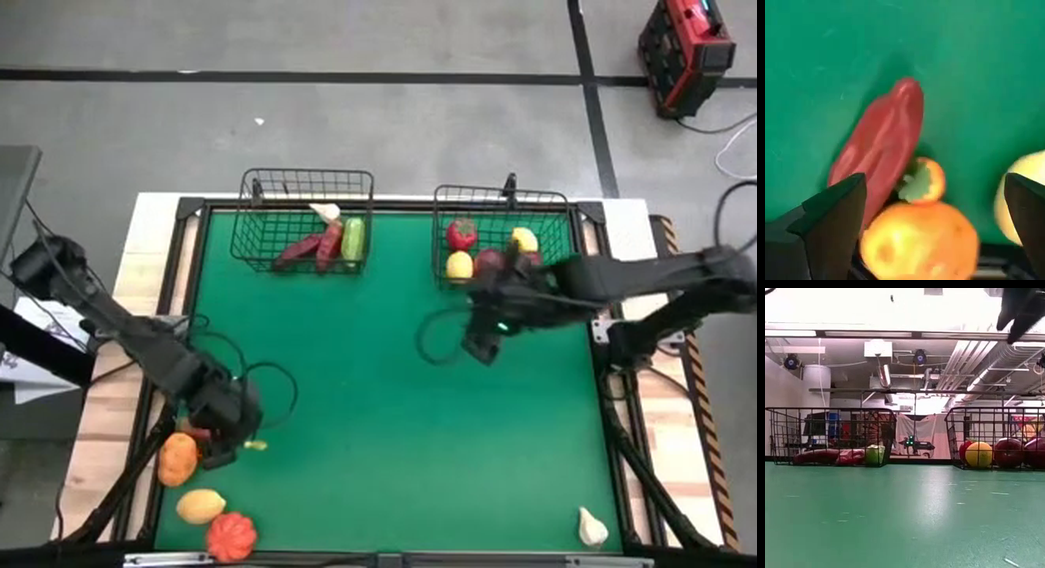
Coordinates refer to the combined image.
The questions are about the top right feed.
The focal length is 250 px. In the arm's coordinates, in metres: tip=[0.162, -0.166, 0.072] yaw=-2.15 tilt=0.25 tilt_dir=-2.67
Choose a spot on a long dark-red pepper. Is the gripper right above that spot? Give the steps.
Long dark-red pepper: pixel (879, 144)
Where the gripper would land: (916, 139)
Gap right in the picture: about -0.021 m
Gap up in the picture: about -0.001 m
Picture right, in the arm's axes = (cos(yaw), sin(yaw)) = (cos(-2.15), sin(-2.15)) = (-0.547, -0.837)
Picture up, in the arm's axes = (-sin(yaw), cos(yaw)) = (0.837, -0.547)
Move = gap right * picture right + gap up * picture up = -0.021 * (-0.547, -0.837) + (-0.001) * (0.837, -0.547) = (0.011, 0.018) m
New position = tip + move = (0.162, -0.166) + (0.011, 0.018) = (0.173, -0.148) m
Length of the move = sqrt(0.011^2 + 0.018^2) = 0.021 m
Lined up (within 0.02 m)? 0.021 >= 0.02, so no
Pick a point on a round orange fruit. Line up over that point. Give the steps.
Round orange fruit: pixel (918, 243)
Where the gripper would land: (916, 139)
Gap right in the picture: about -0.003 m
Gap up in the picture: about -0.063 m
Picture right, in the arm's axes = (cos(yaw), sin(yaw)) = (cos(-2.15), sin(-2.15)) = (-0.547, -0.837)
Picture up, in the arm's axes = (-sin(yaw), cos(yaw)) = (0.837, -0.547)
Move = gap right * picture right + gap up * picture up = -0.003 * (-0.547, -0.837) + (-0.063) * (0.837, -0.547) = (-0.051, 0.037) m
New position = tip + move = (0.162, -0.166) + (-0.051, 0.037) = (0.111, -0.129) m
Length of the move = sqrt((-0.051)^2 + 0.037^2) = 0.063 m
Lined up to begin with (within 0.02 m)? 0.063 >= 0.02, so no
